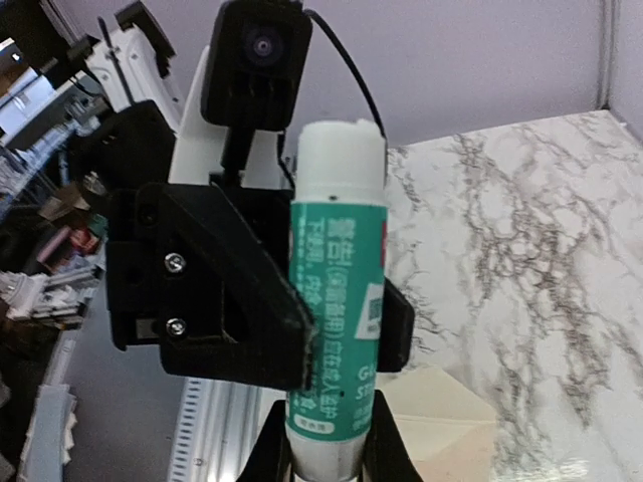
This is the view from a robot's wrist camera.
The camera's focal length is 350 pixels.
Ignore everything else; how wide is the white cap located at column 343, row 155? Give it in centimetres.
1.7 cm
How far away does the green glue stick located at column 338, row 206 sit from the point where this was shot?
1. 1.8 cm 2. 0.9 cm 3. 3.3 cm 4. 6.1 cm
4.
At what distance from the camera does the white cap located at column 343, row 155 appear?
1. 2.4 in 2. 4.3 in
1.
